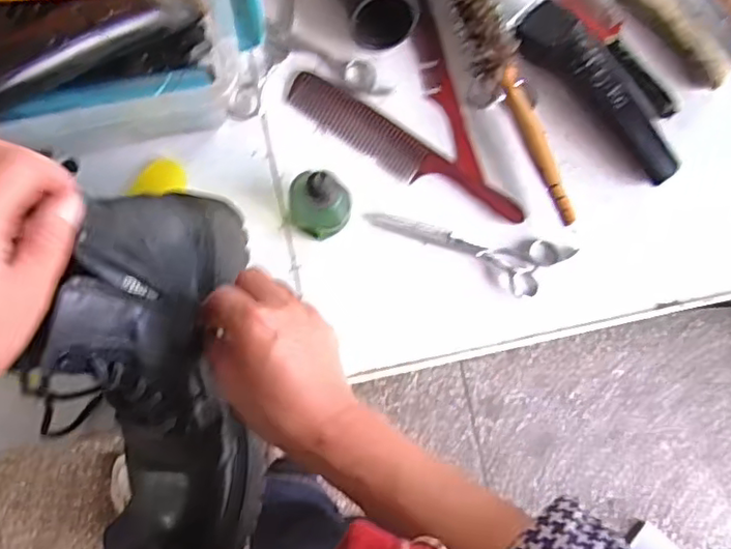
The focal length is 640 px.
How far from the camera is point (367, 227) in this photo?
516 millimetres

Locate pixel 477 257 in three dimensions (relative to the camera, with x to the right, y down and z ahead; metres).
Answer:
(0.090, -0.013, 0.517)

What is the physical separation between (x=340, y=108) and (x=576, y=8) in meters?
0.218

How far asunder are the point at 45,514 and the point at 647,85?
1.192 meters

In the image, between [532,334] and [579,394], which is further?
[579,394]

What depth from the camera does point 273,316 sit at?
0.357 metres

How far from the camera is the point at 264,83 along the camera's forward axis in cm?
51.2

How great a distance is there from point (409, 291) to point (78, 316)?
0.860 ft

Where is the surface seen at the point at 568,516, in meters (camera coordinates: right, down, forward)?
(0.100, 0.118, 0.307)

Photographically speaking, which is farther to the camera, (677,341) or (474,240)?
(677,341)

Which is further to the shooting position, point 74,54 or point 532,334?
point 532,334

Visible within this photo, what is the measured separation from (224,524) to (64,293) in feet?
0.580

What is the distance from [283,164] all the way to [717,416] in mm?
1248

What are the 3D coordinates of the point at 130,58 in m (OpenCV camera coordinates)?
(-0.163, -0.149, 0.461)

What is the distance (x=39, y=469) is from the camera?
3.844 ft

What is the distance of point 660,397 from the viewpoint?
134.9 cm

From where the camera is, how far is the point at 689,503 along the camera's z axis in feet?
4.364

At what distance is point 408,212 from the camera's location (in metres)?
0.516

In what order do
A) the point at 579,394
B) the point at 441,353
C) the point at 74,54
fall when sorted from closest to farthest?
1. the point at 74,54
2. the point at 441,353
3. the point at 579,394

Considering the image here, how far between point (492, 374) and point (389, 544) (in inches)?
42.95

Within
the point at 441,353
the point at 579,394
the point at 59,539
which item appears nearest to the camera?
the point at 441,353

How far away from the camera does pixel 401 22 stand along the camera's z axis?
19.63 inches

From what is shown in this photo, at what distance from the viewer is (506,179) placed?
0.529 m
